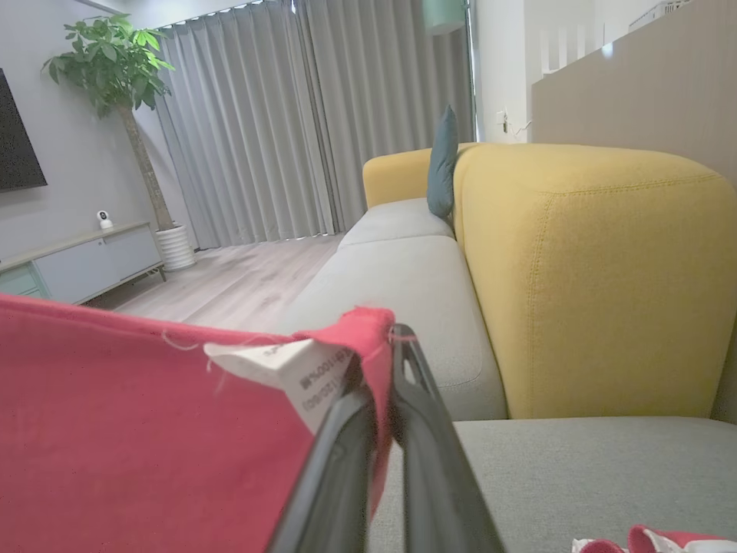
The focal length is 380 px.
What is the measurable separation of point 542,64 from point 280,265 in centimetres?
222.9

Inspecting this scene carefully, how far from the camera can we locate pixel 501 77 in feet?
6.964

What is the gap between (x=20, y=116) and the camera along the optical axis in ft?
8.135

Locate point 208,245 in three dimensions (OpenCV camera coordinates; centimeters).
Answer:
(-177.2, -33.7, 429.3)

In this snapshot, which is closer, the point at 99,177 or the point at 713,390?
the point at 713,390

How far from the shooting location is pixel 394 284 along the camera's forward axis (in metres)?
1.110

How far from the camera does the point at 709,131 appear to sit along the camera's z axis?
559 millimetres

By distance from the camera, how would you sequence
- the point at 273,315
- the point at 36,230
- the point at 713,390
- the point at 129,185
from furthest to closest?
the point at 129,185 > the point at 36,230 > the point at 273,315 > the point at 713,390

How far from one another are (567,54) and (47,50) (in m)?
3.410

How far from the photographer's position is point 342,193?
3.898 m

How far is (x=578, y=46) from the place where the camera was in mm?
1509

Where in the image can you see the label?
[291,372]

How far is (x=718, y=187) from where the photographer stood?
46.2cm

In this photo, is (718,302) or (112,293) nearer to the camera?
(718,302)

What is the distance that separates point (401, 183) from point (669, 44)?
7.334 ft

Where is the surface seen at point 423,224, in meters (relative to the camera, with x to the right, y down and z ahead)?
(0.272, -0.255, 1.893)

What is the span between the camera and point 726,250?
46.3 centimetres

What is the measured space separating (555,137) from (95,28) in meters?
3.416
